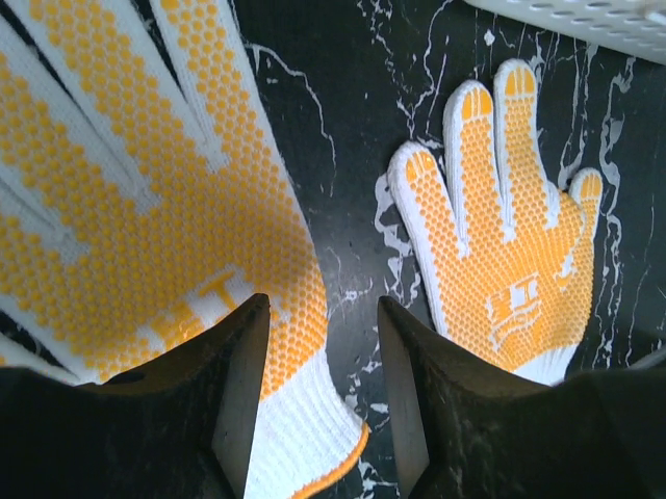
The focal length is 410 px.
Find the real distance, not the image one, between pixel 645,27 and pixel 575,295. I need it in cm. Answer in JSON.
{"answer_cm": 15.0}
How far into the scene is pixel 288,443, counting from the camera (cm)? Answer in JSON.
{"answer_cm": 18.0}
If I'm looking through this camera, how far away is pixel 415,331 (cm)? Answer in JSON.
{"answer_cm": 10.5}
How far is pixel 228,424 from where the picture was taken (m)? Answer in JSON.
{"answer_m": 0.088}
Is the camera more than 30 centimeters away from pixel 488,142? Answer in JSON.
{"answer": false}
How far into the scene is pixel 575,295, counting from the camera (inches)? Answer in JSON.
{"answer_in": 10.2}
